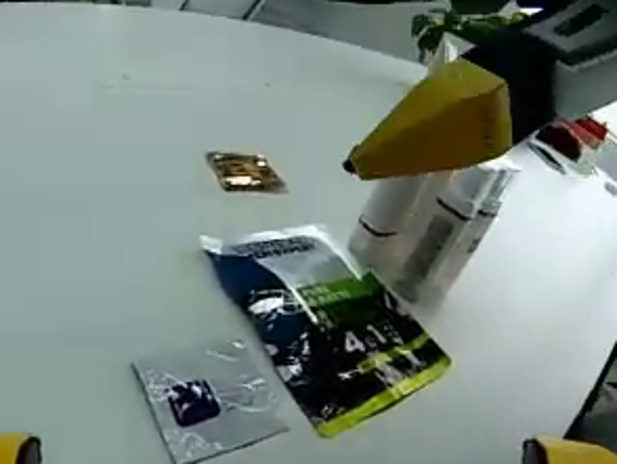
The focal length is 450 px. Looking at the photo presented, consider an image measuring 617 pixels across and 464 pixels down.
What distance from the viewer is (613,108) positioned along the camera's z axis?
6.371 feet

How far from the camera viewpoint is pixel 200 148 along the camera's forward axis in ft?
1.403

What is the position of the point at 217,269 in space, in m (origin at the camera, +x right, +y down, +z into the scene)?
(-0.060, 0.025, 0.287)

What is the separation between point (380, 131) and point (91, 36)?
72.7 centimetres

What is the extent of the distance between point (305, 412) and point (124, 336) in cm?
10.6

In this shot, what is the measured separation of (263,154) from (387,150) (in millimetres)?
359

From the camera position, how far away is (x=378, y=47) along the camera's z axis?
9.443 ft

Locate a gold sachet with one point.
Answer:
[246, 171]

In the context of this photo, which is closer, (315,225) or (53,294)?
(53,294)

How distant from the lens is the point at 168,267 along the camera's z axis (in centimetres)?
27.6

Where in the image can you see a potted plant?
(496, 22)

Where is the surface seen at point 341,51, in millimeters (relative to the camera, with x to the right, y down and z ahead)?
(103, -536, 1246)

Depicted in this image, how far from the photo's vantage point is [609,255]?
67.4 centimetres

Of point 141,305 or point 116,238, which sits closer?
point 141,305

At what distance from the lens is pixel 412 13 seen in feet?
8.723

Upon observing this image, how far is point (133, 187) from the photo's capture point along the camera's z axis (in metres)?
0.334

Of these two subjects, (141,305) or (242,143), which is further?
(242,143)

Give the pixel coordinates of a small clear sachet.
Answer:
(208,399)

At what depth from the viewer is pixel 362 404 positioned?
0.788 feet

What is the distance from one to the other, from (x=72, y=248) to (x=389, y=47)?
9.702 ft

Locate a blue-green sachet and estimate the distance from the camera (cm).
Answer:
(328,324), 27.9 cm
